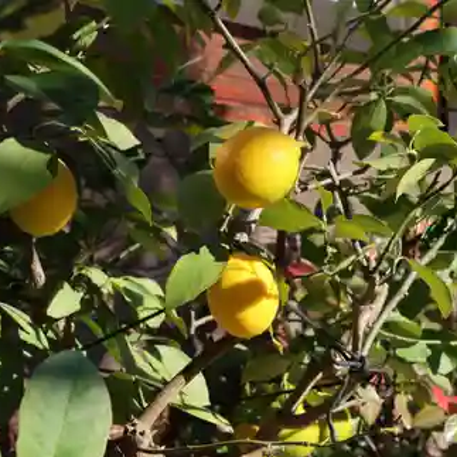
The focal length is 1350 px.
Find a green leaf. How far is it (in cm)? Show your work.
Location: (53, 61)
Edge pixels: (4, 41), (115, 99)
Span in pixels = sqrt((115 - 4)**2 + (99 - 41)**2) = 125 px
Physical span ~ 8.6 cm
Distance from the camera = focal length * physical span / span in pixels = 1350 * 8.6 / 125 = 92.9 cm
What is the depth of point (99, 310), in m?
1.301
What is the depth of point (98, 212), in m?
1.428
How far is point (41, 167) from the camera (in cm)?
96.7
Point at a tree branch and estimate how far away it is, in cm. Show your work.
Location: (399, 294)
Edge pixels: (361, 353), (447, 229)
Span in pixels = sqrt((447 - 361)**2 + (353 - 229)**2) = 151 px
Physical span ~ 14.7 cm
Distance from the camera = focal length * physical span / span in pixels = 1350 * 14.7 / 151 = 131.4 cm
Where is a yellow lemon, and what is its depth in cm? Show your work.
Location: (256, 167)
Edge pixels: (217, 187), (300, 145)
Span in pixels = sqrt((300 - 217)**2 + (187 - 145)**2) = 93 px
Physical span ~ 7.4 cm
Distance from the camera = focal length * physical span / span in pixels = 1350 * 7.4 / 93 = 107.4 cm
